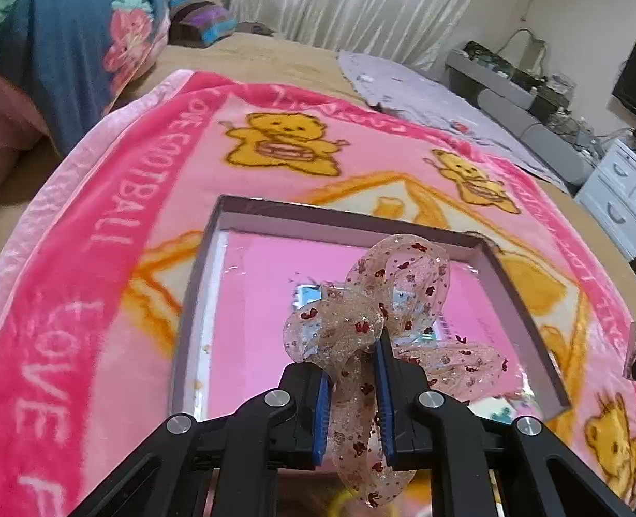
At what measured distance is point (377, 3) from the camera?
1.93 meters

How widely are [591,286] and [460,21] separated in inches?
111.23

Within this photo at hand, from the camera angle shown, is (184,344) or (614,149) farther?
(614,149)

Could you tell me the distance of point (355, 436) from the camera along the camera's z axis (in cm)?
10.3

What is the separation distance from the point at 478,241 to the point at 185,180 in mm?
349

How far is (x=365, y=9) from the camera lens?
195.4 cm

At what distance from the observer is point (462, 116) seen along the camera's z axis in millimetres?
975

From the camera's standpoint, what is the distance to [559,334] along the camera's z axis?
31.2 centimetres

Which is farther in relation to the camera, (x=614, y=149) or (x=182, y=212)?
(x=614, y=149)

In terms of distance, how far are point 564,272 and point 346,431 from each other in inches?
20.49

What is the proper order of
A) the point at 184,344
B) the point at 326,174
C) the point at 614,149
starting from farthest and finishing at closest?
the point at 614,149 → the point at 326,174 → the point at 184,344

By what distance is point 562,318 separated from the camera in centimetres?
33.7

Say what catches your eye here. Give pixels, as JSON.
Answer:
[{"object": "folded floral quilt", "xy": [58, 36]}]

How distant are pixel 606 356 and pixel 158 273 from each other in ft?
1.86

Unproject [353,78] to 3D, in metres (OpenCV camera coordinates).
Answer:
(0.104, -0.590, 0.927)

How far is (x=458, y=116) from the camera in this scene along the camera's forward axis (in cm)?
93.6

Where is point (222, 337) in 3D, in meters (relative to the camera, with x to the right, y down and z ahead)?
(-0.070, 0.056, 0.219)

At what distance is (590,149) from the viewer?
50.18 inches
